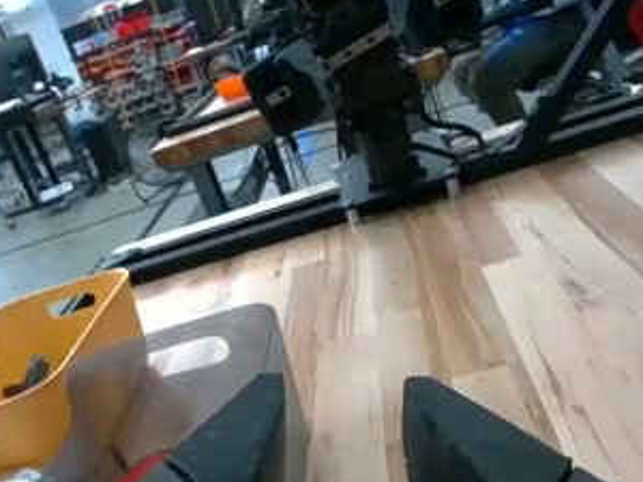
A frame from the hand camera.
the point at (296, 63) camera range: 56cm.
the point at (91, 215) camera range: 504cm.
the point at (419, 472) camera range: 10cm.
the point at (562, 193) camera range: 65cm.
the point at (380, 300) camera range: 56cm.
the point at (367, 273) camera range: 62cm.
